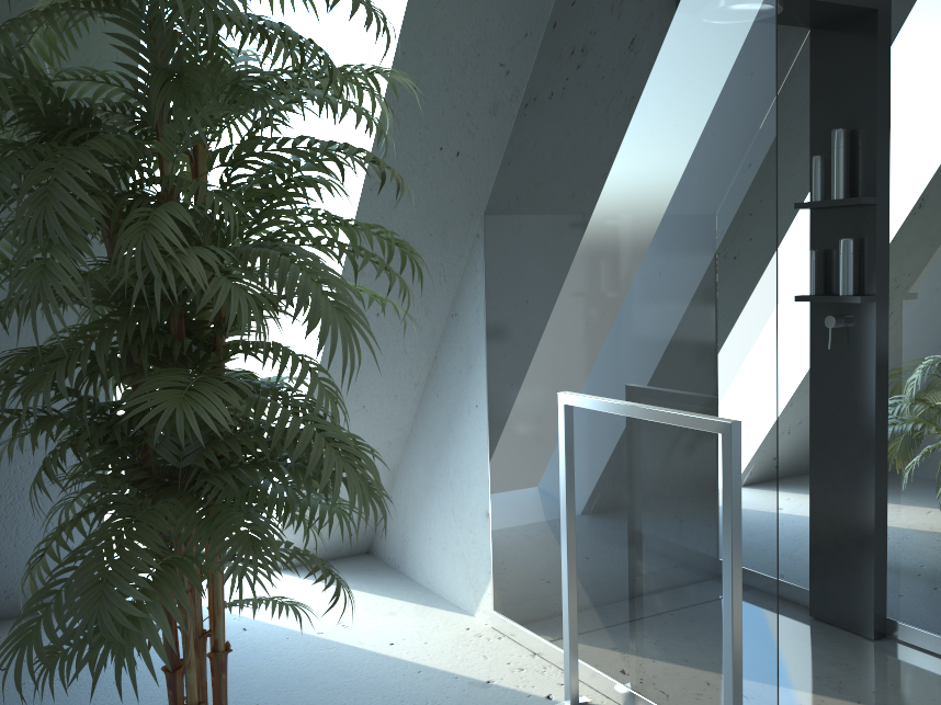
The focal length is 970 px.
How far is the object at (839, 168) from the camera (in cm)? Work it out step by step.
Opposite edges: (839, 128), (839, 199)
Actual size ≈ 22.0 cm
Size in pixels = 199 - 128 = 71 px
Distance = focal length · actual size / size in pixels = 970 · 22.0 / 71 = 300.6 cm
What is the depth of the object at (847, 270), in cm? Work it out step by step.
Opposite edges: (846, 237), (846, 295)
Actual size ≈ 17.9 cm
Size in pixels = 295 - 237 = 58 px
Distance = focal length · actual size / size in pixels = 970 · 17.9 / 58 = 299.4 cm
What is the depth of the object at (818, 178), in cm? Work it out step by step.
Opposite edges: (818, 154), (816, 202)
Actual size ≈ 14.9 cm
Size in pixels = √((818 - 816)² + (202 - 154)²) = 48 px
Distance = focal length · actual size / size in pixels = 970 · 14.9 / 48 = 301.1 cm
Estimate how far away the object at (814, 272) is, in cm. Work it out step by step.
Opposite edges: (813, 249), (814, 294)
Actual size ≈ 14.3 cm
Size in pixels = √((814 - 813)² + (294 - 249)²) = 45 px
Distance = focal length · actual size / size in pixels = 970 · 14.3 / 45 = 308.2 cm
